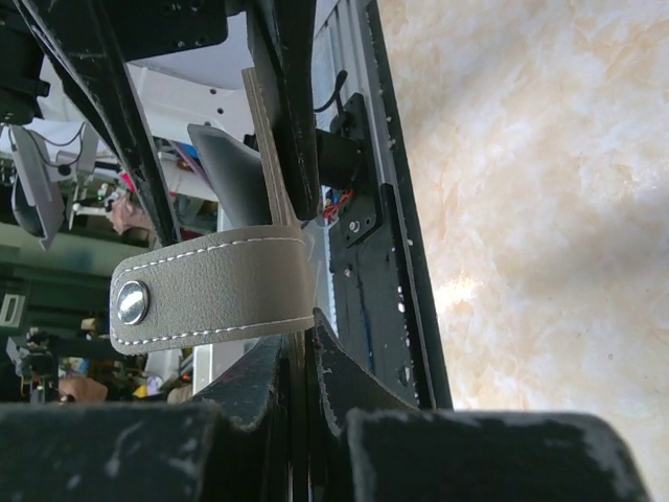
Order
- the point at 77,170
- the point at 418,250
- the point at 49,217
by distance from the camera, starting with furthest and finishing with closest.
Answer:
1. the point at 77,170
2. the point at 49,217
3. the point at 418,250

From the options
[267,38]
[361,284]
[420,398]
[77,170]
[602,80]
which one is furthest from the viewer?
[77,170]

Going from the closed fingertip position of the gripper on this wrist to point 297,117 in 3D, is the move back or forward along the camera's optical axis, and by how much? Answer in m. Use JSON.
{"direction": "back", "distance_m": 0.021}

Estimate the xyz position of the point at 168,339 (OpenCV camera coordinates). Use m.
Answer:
(-0.037, 0.020, 0.098)

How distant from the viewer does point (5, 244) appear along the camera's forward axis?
4.775m

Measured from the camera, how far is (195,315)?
0.096 metres

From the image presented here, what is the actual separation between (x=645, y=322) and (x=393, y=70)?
389 mm

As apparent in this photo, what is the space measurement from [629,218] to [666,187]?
24mm

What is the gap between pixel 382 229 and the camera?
0.495 m

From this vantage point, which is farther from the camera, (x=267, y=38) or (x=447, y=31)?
(x=447, y=31)

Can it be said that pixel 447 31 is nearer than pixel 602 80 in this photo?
No

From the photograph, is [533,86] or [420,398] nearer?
[533,86]

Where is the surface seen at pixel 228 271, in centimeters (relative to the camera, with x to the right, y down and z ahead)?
(-2.2, 0.4, 9.4)

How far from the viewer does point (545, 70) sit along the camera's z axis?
1.155 ft

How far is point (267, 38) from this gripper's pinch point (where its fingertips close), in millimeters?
84

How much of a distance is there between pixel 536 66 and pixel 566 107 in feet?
0.165

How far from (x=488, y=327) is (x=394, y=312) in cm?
11.5

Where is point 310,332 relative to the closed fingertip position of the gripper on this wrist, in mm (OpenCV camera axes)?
(5, -1, -32)

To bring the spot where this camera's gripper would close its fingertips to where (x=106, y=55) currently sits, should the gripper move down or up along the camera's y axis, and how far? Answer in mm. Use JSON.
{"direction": "up", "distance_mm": 70}

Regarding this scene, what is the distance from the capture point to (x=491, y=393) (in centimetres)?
34.3

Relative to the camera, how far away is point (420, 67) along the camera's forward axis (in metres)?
0.493

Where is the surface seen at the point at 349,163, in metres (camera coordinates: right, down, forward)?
(0.017, -0.103, 0.535)

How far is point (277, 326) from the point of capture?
97mm

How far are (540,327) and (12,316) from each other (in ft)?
19.504

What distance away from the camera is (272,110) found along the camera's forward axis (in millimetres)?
130

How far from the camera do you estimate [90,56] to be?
0.108 meters

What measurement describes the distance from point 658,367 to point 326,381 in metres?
0.248
